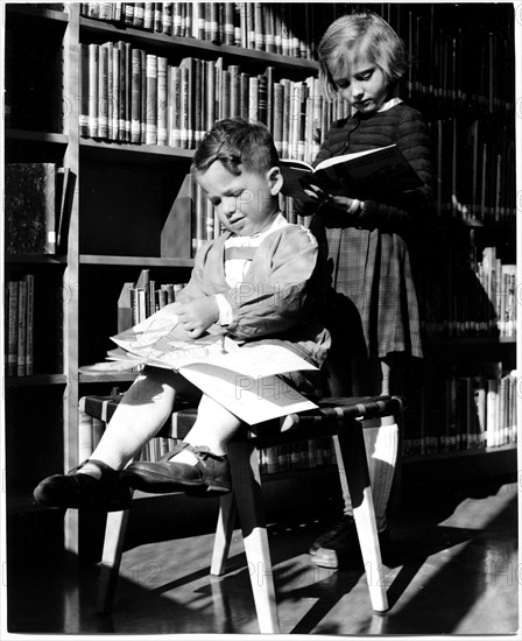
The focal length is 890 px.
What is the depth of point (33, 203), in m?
2.29
